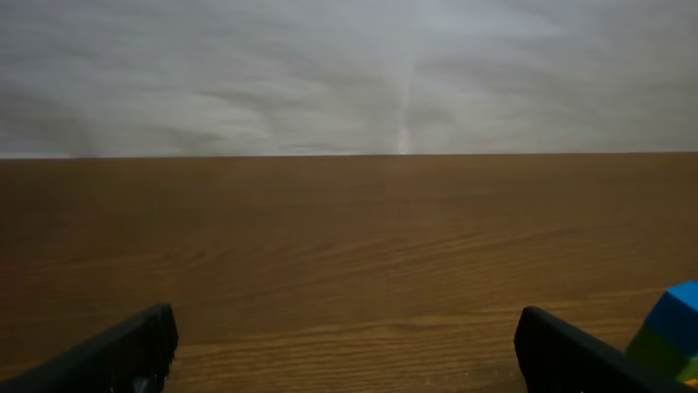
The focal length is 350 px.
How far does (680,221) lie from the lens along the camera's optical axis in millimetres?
540

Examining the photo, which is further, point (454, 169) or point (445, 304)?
point (454, 169)

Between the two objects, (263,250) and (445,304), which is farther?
(263,250)

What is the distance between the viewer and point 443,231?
0.468m

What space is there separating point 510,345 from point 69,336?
0.376 meters

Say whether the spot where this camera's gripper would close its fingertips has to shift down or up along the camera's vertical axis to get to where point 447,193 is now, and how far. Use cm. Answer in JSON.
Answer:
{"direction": "up", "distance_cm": 4.2}

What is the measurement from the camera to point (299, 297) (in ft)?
1.137

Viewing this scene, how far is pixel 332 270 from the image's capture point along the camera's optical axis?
385 mm

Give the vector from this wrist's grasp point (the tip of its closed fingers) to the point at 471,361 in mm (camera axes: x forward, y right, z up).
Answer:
(198, 109, -102)

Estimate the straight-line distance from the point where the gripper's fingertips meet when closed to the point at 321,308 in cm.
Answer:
25.0

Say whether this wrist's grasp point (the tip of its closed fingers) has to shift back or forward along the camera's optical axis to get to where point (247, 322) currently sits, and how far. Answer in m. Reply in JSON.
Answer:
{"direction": "forward", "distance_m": 0.218}

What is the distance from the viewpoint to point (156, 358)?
91mm

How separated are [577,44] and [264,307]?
0.720 meters

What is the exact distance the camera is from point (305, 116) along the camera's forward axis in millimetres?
626

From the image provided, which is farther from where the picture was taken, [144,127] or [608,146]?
[608,146]

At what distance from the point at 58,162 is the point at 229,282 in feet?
1.404

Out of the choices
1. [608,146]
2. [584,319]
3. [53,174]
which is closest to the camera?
[584,319]

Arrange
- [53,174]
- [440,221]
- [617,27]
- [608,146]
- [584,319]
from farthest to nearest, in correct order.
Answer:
[608,146] > [617,27] > [53,174] > [440,221] > [584,319]

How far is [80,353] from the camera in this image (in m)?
0.070

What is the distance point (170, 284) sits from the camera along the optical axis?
34.8 centimetres

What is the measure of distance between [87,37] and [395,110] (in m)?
0.494

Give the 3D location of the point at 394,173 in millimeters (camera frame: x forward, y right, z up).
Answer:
(623, 93, 43)

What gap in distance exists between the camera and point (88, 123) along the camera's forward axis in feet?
1.851

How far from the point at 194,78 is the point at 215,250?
1.021ft

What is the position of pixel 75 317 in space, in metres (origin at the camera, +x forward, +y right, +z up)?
(0.306, -0.232, -0.104)

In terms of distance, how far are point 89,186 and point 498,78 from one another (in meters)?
0.706

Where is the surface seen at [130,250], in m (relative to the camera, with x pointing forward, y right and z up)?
(0.389, -0.234, -0.059)
